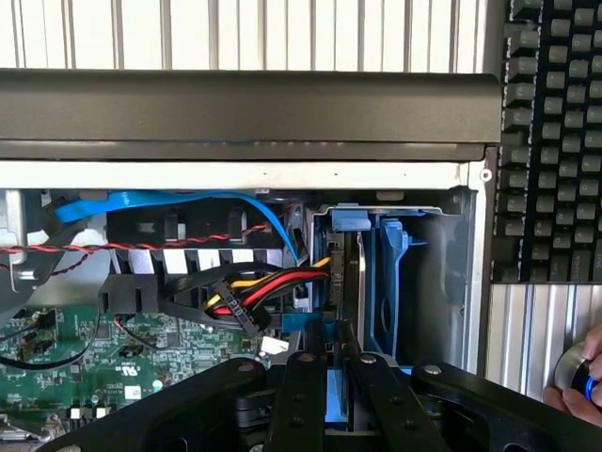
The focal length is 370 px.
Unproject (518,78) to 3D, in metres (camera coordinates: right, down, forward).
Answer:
(0.172, -0.119, 0.288)

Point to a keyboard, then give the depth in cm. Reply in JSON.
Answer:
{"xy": [555, 141], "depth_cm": 29.1}

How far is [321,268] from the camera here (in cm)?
17.0

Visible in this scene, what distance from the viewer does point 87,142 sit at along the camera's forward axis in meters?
0.15

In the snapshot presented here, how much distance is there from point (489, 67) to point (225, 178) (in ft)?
0.90

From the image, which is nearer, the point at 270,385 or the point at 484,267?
the point at 270,385

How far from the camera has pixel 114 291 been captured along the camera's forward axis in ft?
0.75

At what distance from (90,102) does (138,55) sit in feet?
0.65

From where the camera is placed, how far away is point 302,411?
77 millimetres

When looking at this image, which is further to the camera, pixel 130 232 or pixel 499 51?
pixel 499 51

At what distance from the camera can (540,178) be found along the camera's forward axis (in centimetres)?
29.1

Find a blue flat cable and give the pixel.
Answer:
[169, 199]

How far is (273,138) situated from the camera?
0.15m

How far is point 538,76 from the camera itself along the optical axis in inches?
11.27

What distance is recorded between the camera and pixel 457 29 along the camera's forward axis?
1.016 ft

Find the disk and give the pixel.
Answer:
(331, 400)

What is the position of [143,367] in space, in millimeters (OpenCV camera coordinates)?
(-135, 118, 314)

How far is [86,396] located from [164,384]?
6.8 centimetres

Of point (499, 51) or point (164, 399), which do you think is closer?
point (164, 399)

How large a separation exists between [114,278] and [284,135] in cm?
15.2
